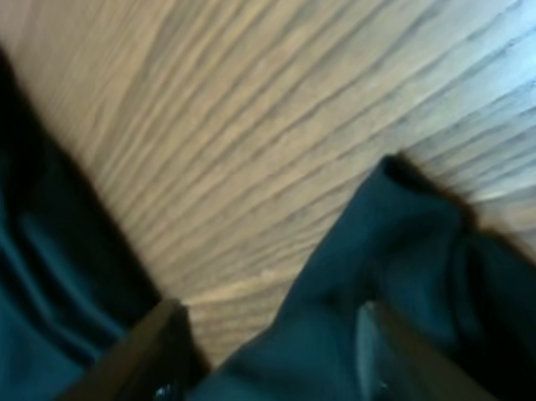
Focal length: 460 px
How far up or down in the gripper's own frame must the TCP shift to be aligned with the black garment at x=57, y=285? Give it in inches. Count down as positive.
4
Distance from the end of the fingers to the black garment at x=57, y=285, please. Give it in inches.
9
